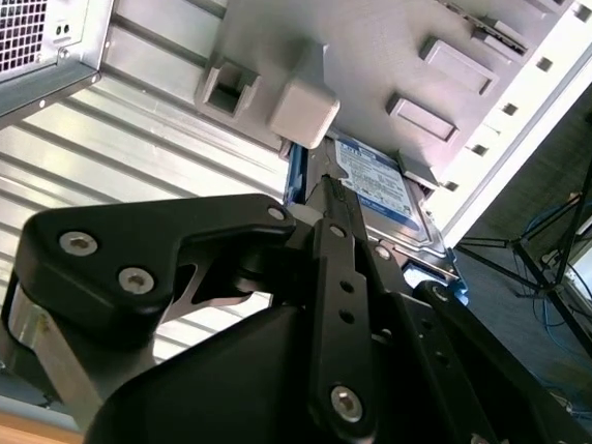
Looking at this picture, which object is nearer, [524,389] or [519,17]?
[524,389]

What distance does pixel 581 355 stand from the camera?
1573 millimetres

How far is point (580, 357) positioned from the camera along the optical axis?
1.581 metres

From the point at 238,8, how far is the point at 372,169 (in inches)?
5.97

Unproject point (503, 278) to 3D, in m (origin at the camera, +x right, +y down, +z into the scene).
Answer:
(0.728, 0.199, 1.412)

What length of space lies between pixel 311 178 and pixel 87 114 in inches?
8.99

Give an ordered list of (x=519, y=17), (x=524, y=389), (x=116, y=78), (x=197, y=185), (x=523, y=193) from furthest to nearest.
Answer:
1. (x=523, y=193)
2. (x=197, y=185)
3. (x=116, y=78)
4. (x=519, y=17)
5. (x=524, y=389)

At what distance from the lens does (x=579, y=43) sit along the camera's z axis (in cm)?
30.3

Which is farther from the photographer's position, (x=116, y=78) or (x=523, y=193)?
(x=523, y=193)

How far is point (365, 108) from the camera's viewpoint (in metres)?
0.330

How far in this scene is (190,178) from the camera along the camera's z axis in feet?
1.239

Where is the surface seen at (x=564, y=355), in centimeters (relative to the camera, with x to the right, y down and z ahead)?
(106.6, 53.0, 157.9)

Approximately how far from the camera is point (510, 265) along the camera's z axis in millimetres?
1294

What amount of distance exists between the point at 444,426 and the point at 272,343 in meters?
0.033

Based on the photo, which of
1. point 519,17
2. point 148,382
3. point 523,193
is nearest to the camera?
point 148,382

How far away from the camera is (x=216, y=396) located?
6.3 centimetres

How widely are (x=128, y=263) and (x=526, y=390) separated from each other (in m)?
0.087

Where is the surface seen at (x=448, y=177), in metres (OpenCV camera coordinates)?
(0.137, -0.040, 0.366)

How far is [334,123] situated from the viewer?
337 mm

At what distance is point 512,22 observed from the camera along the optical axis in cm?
29.2

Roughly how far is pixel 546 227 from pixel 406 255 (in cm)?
116.5

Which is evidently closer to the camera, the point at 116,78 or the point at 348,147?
the point at 348,147

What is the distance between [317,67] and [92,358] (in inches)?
7.76
